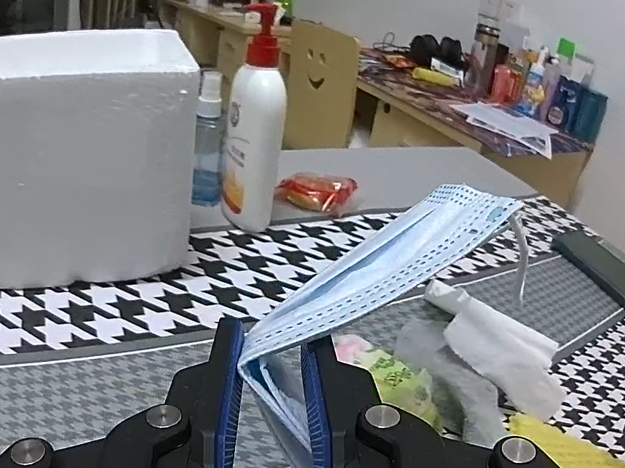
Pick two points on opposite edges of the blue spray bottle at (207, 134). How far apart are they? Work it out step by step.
True span ≈ 13.2 cm
Edge pixels: (205, 207), (210, 71)
Span in the image = sqrt((210 - 205)^2 + (207 - 71)^2) = 136 px
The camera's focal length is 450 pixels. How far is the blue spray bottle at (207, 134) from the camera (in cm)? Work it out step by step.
Distance = focal length * true span / span in the image = 450 * 13.2 / 136 = 43.7 cm
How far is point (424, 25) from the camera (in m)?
1.582
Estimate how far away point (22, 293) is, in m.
0.295
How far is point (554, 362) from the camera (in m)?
0.295
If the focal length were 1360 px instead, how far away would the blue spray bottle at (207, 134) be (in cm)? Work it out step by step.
Distance = focal length * true span / span in the image = 1360 * 13.2 / 136 = 132.0 cm
